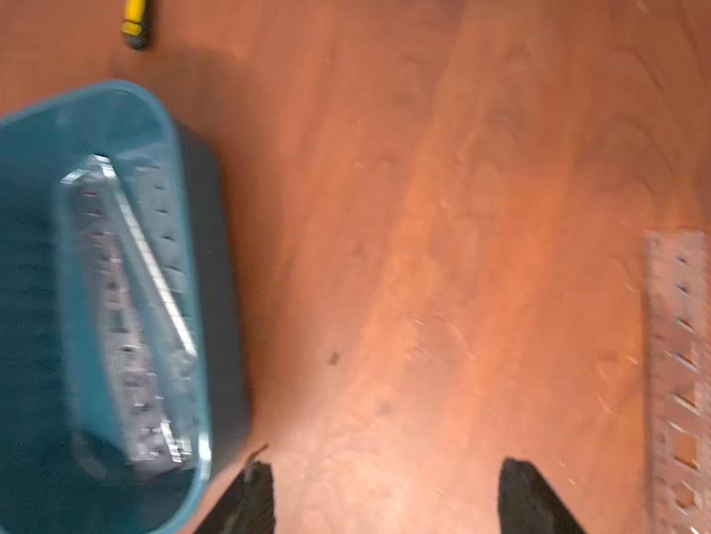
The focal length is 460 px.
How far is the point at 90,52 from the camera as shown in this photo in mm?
370

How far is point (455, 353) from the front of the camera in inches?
11.00

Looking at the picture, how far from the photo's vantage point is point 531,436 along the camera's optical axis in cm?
26.5

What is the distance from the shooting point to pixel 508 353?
270 millimetres

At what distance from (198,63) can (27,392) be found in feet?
0.786

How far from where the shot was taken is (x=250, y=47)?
328mm

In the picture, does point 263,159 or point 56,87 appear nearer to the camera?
point 263,159

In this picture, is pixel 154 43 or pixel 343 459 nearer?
pixel 343 459

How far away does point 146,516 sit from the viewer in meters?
0.281

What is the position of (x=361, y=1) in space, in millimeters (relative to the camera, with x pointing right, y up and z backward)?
(5, 168, -304)

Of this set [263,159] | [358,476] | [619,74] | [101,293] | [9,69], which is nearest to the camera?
[619,74]

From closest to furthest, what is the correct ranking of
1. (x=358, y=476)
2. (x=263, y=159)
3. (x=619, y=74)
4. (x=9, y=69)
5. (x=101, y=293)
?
(x=619, y=74) → (x=358, y=476) → (x=263, y=159) → (x=101, y=293) → (x=9, y=69)

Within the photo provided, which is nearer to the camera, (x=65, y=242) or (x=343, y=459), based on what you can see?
(x=343, y=459)

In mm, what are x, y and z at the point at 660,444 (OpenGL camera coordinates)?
(167, -90, -245)

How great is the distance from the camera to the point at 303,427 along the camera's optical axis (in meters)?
0.308

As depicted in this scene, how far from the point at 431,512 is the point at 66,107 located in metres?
0.320

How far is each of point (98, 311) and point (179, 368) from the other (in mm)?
75

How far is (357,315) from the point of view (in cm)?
29.9

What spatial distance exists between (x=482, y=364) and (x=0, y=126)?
1.068 feet

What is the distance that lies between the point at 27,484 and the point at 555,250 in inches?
13.64

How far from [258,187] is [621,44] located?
244 millimetres

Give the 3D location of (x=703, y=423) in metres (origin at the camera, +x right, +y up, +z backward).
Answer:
(0.188, -0.078, -0.238)

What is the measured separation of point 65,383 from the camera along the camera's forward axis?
13.92 inches
